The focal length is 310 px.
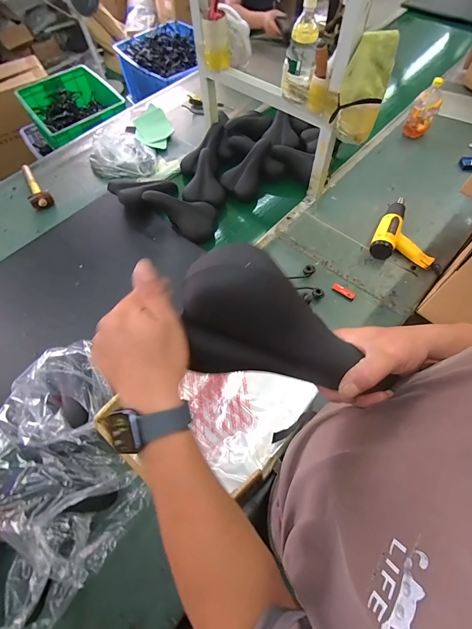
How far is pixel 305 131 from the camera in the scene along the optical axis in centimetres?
127.1

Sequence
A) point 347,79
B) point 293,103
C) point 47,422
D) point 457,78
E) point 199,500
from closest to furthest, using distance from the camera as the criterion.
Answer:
point 199,500 → point 47,422 → point 347,79 → point 293,103 → point 457,78

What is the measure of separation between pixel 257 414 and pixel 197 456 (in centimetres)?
47.0

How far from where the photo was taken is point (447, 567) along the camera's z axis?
0.167 m

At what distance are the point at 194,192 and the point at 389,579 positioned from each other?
1.158m

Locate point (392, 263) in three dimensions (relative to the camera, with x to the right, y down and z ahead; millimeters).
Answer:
(518, -167, 1009)

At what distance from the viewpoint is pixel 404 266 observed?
3.292 feet

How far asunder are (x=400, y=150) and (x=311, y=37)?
67.2 cm

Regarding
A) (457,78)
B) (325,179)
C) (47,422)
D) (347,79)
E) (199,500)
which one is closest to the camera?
(199,500)

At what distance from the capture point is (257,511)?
0.702m

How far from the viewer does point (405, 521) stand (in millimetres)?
203

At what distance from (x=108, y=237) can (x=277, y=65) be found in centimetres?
147.2

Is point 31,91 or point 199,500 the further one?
point 31,91

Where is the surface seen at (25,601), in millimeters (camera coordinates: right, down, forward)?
(-365, 499, 532)

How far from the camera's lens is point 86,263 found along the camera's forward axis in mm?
1008

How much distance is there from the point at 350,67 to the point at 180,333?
882 millimetres

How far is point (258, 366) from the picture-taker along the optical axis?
335 millimetres

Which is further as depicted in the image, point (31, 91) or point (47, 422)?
point (31, 91)

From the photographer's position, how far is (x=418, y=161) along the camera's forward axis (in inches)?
49.24

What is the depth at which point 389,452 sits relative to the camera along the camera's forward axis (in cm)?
25.8

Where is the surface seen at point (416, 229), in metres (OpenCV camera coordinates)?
(0.639, -0.302, 1.084)

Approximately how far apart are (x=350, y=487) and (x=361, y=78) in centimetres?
89.8

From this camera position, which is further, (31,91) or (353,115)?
(31,91)
